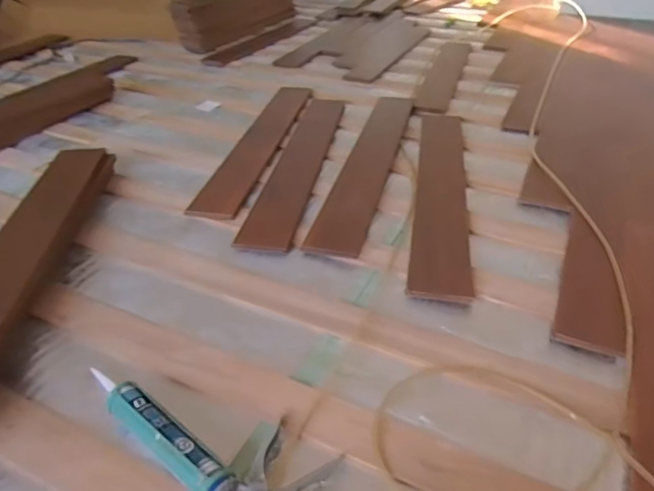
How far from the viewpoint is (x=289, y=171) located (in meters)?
1.353

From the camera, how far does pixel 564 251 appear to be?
3.491 feet

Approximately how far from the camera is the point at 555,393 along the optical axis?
0.793 metres

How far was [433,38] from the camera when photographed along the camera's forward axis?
2.425 meters

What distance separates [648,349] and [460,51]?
1776 mm

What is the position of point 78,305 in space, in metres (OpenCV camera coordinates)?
(-0.478, 0.114, 0.957)

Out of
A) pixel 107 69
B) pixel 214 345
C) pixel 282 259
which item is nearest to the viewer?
pixel 214 345

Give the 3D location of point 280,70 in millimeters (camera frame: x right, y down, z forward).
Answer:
(-197, -734, 2093)

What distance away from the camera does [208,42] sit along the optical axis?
239.7 cm

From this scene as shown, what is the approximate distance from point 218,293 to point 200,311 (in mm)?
55

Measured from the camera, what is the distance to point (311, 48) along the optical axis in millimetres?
2366

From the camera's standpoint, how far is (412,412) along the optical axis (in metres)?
0.768

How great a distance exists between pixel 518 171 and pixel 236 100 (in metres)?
1.014

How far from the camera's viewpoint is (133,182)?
1.367 meters

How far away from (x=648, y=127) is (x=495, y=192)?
0.553 metres

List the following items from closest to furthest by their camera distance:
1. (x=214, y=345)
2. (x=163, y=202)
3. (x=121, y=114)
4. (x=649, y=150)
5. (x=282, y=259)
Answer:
(x=214, y=345)
(x=282, y=259)
(x=163, y=202)
(x=649, y=150)
(x=121, y=114)

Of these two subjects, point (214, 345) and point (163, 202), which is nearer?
point (214, 345)

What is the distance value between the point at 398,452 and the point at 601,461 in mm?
274

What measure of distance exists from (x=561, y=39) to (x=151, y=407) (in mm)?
2402

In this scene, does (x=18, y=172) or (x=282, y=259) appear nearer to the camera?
(x=282, y=259)

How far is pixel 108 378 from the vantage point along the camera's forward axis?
79.4 centimetres

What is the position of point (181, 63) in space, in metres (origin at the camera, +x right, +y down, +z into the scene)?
(-0.634, -0.796, 2.176)

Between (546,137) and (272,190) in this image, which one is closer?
(272,190)
